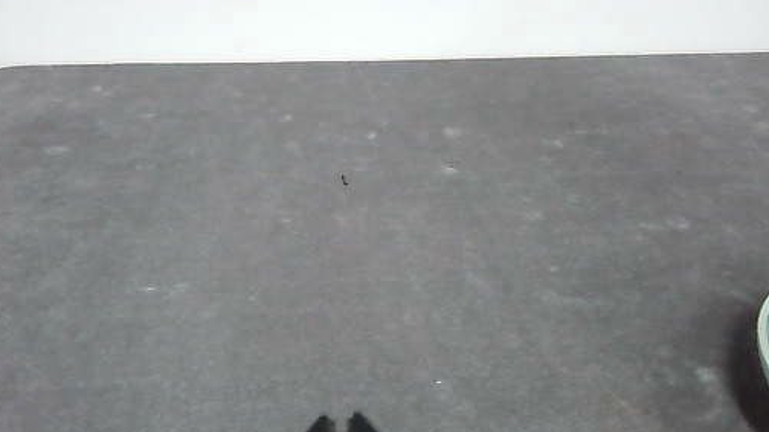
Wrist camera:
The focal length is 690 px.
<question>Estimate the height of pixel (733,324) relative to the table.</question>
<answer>0.0 cm</answer>
